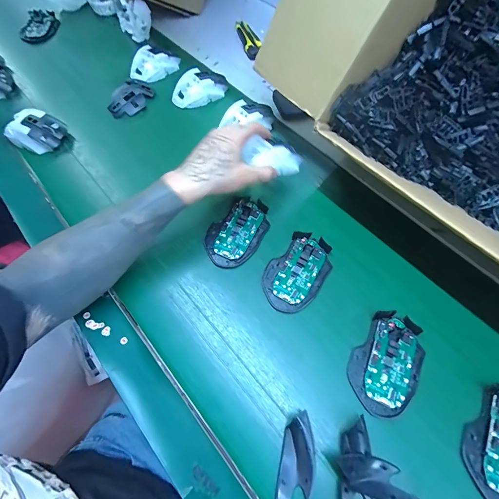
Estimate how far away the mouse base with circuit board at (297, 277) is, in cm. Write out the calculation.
Endpoints: (325, 241), (270, 305)
Actual size ≈ 11.3 cm
Size in the image = sqrt((325 - 270)^2 + (305 - 241)^2) = 84 px
Focal length ≈ 290 px
Depth = focal length * actual size / size in the image = 290 * 11.3 / 84 = 39.0 cm
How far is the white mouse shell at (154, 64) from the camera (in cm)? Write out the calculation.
Endpoints: (135, 54), (178, 70)
Actual size ≈ 9.6 cm
Size in the image = sqrt((178 - 135)^2 + (70 - 54)^2) = 46 px
Depth = focal length * actual size / size in the image = 290 * 9.6 / 46 = 60.5 cm
